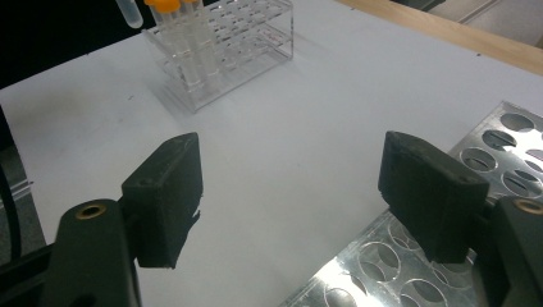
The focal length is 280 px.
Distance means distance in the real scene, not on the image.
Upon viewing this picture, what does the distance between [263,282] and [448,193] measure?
16.4 centimetres

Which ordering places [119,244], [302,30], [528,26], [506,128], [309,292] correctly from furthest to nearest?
[528,26], [302,30], [506,128], [309,292], [119,244]

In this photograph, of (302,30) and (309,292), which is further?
(302,30)

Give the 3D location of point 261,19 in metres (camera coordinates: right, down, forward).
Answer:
(-0.010, -0.148, 0.308)

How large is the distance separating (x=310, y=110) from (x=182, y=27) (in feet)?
0.510

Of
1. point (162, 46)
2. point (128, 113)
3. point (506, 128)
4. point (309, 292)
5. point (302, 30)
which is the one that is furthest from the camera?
point (302, 30)

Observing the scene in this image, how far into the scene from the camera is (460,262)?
0.252 ft

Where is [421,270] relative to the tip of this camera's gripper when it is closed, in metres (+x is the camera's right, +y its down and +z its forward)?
(0.062, 0.049, 0.018)

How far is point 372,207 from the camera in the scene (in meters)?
0.232

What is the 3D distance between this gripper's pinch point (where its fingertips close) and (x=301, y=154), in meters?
0.162

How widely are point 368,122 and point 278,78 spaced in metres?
0.124

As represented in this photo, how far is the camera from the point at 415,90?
317 mm

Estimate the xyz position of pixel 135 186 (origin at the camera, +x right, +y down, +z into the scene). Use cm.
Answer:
(-3.4, 0.8, 6.8)

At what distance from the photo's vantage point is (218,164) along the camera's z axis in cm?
27.3

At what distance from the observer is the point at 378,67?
1.144ft

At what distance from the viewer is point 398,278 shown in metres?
0.129

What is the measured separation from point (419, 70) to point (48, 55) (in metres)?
0.768

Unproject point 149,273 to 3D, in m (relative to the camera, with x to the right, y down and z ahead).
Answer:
(-0.094, 0.092, 0.213)

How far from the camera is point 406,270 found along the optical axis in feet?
0.429

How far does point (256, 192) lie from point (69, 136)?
9.11 inches

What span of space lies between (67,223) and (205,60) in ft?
0.858

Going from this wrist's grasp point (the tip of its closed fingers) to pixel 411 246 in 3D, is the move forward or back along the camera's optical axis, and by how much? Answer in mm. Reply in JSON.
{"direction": "forward", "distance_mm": 25}

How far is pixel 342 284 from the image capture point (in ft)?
0.424

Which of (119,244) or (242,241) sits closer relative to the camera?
(119,244)

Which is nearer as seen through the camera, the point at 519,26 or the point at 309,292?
the point at 309,292

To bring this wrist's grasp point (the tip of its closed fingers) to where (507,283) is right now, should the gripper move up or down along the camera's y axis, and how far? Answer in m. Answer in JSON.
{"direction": "down", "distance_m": 0.021}

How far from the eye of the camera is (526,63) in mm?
363
